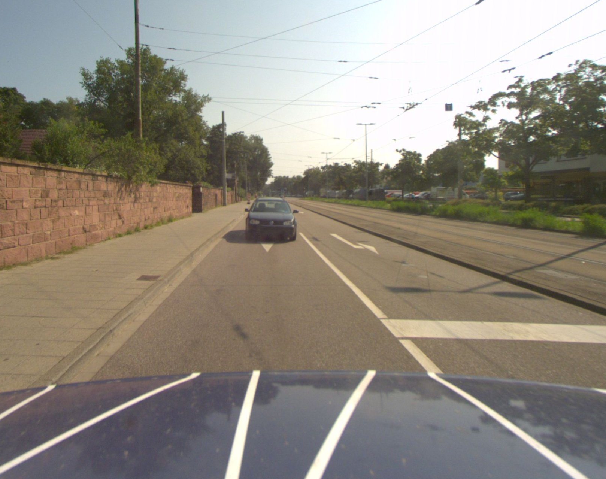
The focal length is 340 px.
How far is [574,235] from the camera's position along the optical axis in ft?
46.0

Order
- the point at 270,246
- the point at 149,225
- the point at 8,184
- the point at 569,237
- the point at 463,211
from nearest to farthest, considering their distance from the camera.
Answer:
the point at 8,184
the point at 270,246
the point at 149,225
the point at 569,237
the point at 463,211

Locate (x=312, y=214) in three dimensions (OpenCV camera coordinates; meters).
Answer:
(0.55, -2.15, 28.97)

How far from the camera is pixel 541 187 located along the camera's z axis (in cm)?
4246

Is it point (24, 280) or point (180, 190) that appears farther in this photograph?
point (180, 190)

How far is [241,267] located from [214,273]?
0.84 m

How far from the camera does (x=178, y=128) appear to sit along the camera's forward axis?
38517 mm

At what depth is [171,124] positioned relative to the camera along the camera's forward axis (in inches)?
1587

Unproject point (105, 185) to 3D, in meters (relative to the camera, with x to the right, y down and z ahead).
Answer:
(-5.73, -1.54, 9.02)

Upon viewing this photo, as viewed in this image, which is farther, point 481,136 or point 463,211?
point 481,136

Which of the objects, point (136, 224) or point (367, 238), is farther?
point (367, 238)

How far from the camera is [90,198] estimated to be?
26.9ft

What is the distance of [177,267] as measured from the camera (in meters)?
6.99

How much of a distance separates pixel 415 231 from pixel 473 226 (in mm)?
4384

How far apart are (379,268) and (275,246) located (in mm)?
3779

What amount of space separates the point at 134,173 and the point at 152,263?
16.6 feet

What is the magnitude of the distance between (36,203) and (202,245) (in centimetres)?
456

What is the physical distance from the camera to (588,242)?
42.2 feet

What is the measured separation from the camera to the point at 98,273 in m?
6.01

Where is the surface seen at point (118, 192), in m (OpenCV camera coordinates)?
(-5.81, -1.45, 9.83)

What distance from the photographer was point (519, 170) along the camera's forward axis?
125 feet

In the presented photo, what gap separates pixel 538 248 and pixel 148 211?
521 inches

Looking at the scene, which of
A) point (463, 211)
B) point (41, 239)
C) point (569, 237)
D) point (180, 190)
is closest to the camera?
point (41, 239)
